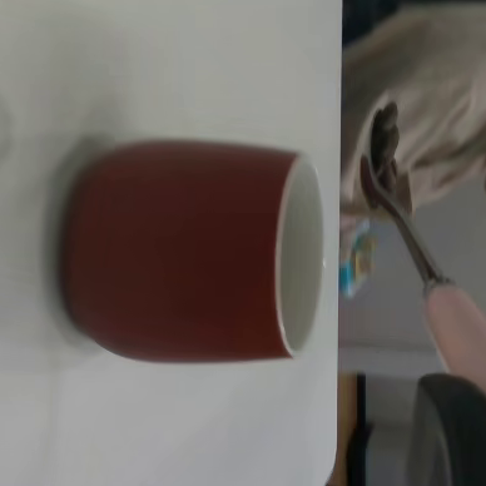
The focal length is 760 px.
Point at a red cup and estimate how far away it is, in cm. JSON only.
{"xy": [170, 249], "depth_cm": 27.5}
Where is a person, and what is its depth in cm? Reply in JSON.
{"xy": [459, 110], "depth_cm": 120.5}
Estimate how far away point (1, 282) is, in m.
0.267
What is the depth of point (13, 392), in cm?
27.7
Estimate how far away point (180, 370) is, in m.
0.426
